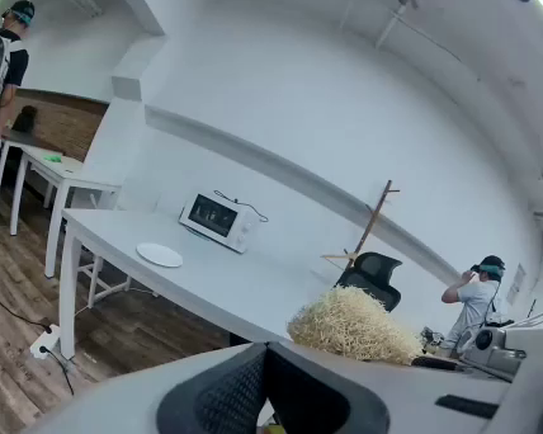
Q1. Would the scrubber @ column 354, row 326 be more than 0.04 metres from the camera in this shot?
A1. Yes

Q2. Would pixel column 185, row 157 be more than 3 metres from the camera in this shot?
A2. No

Q3. Would pixel column 255, row 81 be more than 3.5 metres from the camera in this shot?
A3. No

Q4. Would pixel column 350, row 92 be more than 3 metres from the camera in this shot?
A4. No

Q5. Would pixel column 303, row 177 be more than 3 metres from the camera in this shot?
A5. No

Q6. Would pixel column 316, row 184 be more than 3 metres from the camera in this shot?
A6. No

Q7. Estimate the distance between the camera and pixel column 289, row 74.
A7. That's 1.45 metres.

Q8. Estimate, in the real 3D scene, the distance from the scrubber @ column 354, row 326 to pixel column 350, row 92.
A8. It comes to 1.86 metres.

